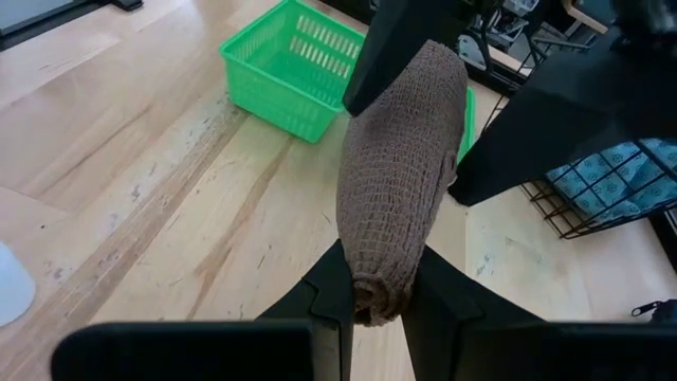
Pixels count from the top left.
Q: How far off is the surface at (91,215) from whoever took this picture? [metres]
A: 0.211
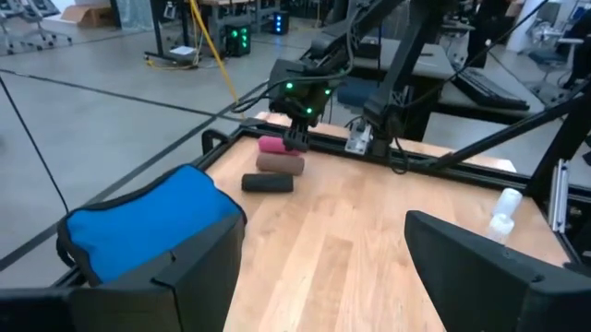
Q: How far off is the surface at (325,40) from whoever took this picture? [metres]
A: 0.554
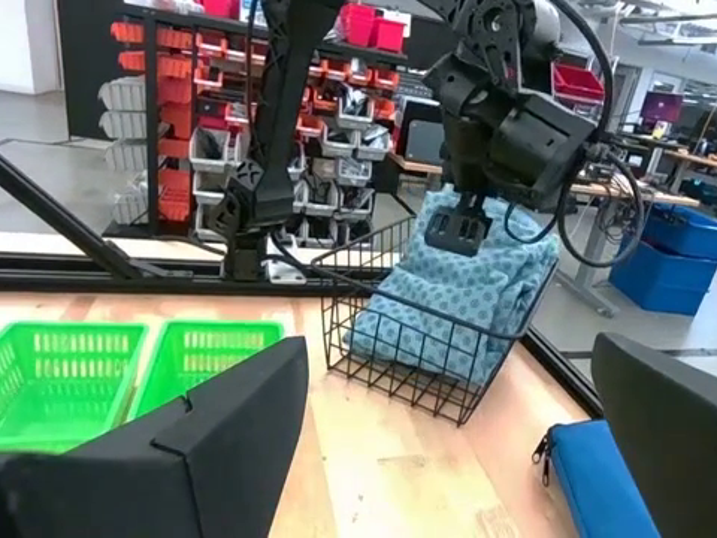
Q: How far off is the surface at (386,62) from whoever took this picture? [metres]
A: 2.041
